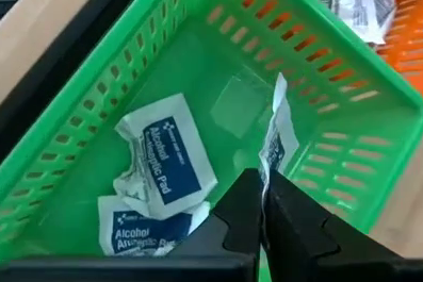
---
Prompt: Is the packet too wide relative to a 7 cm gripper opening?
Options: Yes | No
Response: No

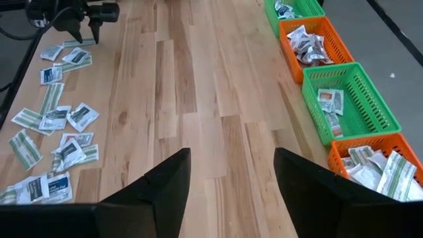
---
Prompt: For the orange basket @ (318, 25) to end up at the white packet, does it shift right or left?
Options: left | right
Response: left

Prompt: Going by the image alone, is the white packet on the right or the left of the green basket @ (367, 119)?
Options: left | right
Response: left

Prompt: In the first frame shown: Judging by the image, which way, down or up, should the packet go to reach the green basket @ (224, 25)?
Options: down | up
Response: up

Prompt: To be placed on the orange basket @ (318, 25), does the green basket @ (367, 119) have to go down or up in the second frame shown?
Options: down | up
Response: up

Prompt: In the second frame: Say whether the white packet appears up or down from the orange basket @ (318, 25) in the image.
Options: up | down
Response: down

